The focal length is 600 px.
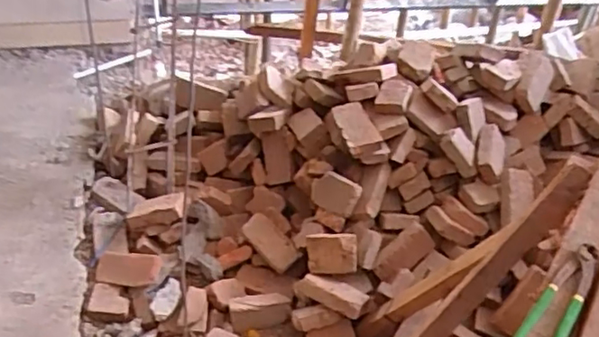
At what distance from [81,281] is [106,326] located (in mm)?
166

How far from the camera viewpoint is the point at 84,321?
5.280 ft

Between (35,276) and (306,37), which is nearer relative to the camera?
(35,276)

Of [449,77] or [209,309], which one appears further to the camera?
[449,77]

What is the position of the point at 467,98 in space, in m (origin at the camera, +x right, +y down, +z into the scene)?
(0.518, -0.213, 1.836)

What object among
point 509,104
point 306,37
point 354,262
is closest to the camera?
point 354,262

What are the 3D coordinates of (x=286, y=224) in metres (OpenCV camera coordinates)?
(-0.039, 0.170, 1.824)

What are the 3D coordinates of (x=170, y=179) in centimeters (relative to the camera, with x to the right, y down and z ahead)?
(-41.7, 3.5, 196.6)

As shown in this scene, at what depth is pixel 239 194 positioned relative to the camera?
6.440ft

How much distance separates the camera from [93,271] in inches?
66.91

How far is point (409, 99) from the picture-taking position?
68.27 inches

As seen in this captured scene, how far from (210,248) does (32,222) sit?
542 millimetres

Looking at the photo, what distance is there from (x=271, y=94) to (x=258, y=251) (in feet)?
1.614

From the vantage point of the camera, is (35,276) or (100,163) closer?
(35,276)

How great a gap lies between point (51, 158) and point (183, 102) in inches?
18.56

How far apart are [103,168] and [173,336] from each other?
74.7cm

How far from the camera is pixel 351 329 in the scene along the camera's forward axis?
1.614 metres

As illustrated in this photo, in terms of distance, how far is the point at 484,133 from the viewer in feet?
5.772

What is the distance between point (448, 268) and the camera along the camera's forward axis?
130.9 centimetres

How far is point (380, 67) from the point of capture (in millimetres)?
1825

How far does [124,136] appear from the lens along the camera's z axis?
6.665 feet

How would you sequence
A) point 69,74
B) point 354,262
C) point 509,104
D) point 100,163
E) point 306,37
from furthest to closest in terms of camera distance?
point 306,37 > point 69,74 > point 100,163 > point 509,104 > point 354,262

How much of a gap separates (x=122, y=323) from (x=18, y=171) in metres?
0.696
